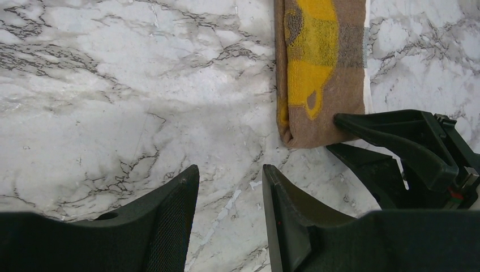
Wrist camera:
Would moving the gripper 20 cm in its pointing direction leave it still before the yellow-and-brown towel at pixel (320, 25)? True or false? False.
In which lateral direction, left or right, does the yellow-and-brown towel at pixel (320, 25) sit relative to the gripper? Right.
